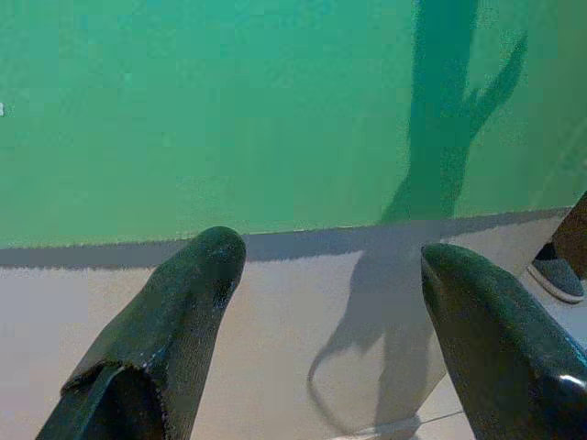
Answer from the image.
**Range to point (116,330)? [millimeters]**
Approximately 64 millimeters.

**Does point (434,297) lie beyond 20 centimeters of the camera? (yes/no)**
No

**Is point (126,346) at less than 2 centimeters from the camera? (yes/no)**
No

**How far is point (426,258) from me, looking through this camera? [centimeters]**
Approximately 10.2 centimeters.

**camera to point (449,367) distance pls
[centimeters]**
I'd say 9.2 centimeters.

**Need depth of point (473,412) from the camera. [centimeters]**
About 7.9 centimeters from the camera.

